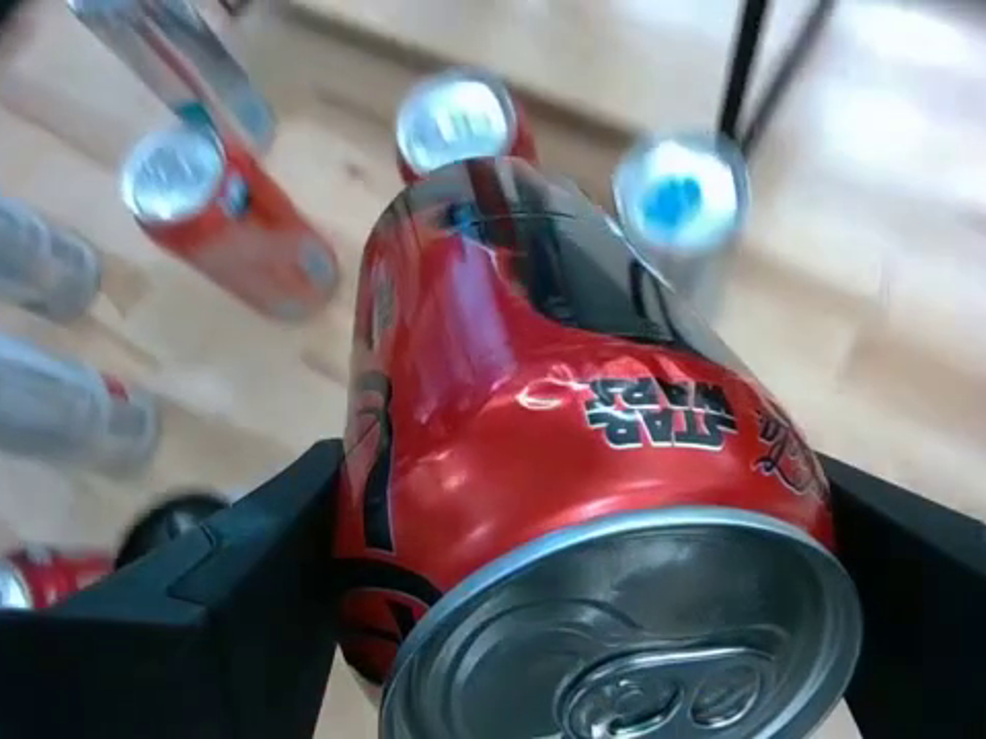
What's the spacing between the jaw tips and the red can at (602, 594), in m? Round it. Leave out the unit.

0.04

